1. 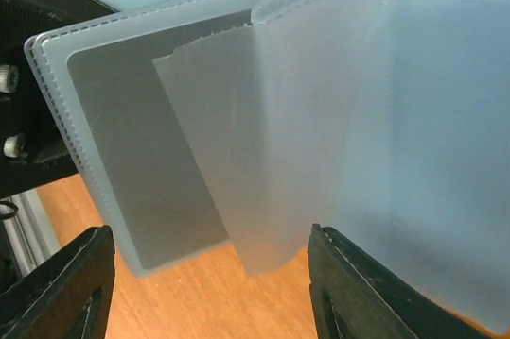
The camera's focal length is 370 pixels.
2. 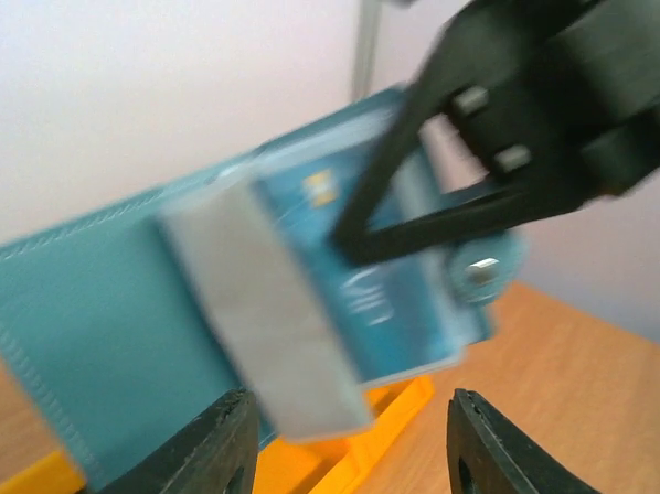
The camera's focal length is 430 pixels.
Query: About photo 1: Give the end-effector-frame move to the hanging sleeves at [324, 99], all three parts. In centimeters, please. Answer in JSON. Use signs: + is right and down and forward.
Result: {"right_cm": 2.6, "down_cm": -3.8, "forward_cm": 0.7}
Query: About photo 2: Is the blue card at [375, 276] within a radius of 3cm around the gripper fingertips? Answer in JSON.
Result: {"estimate": false}
